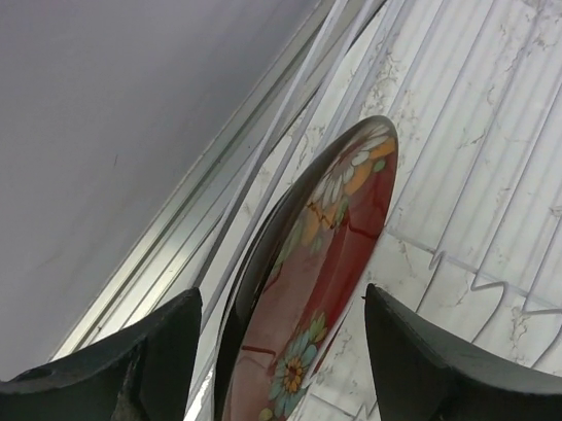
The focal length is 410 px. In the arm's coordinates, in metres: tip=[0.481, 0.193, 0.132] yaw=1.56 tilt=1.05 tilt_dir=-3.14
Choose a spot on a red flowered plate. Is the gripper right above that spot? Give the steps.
Red flowered plate: pixel (308, 254)
Where the gripper would land: (282, 299)
Gap right in the image: about 0.011 m
Gap up in the image: about 0.019 m
Image right, in the arm's axes = (cos(yaw), sin(yaw)) = (cos(1.56), sin(1.56)) = (0.011, 1.000)
Image up, in the arm's axes = (-sin(yaw), cos(yaw)) = (-1.000, 0.011)
Move = gap right * image right + gap up * image up = 0.011 * (0.011, 1.000) + 0.019 * (-1.000, 0.011) = (-0.019, 0.011) m
New position = tip + move = (0.481, 0.193) + (-0.019, 0.011) = (0.462, 0.204) m
Distance to move = sqrt((-0.019)^2 + 0.011^2) = 0.022 m
Lined up (within 0.02 m)? 0.022 >= 0.02, so no
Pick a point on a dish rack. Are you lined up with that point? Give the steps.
Dish rack: pixel (491, 88)
Where the gripper would land: (282, 299)
Gap right in the image: about 0.140 m
Gap up in the image: about 0.148 m
Image right, in the arm's axes = (cos(yaw), sin(yaw)) = (cos(1.56), sin(1.56)) = (0.011, 1.000)
Image up, in the arm's axes = (-sin(yaw), cos(yaw)) = (-1.000, 0.011)
Move = gap right * image right + gap up * image up = 0.140 * (0.011, 1.000) + 0.148 * (-1.000, 0.011) = (-0.146, 0.142) m
New position = tip + move = (0.481, 0.193) + (-0.146, 0.142) = (0.335, 0.335) m
Distance to move = sqrt((-0.146)^2 + 0.142^2) = 0.204 m
Lined up (within 0.02 m)? 0.204 >= 0.02, so no
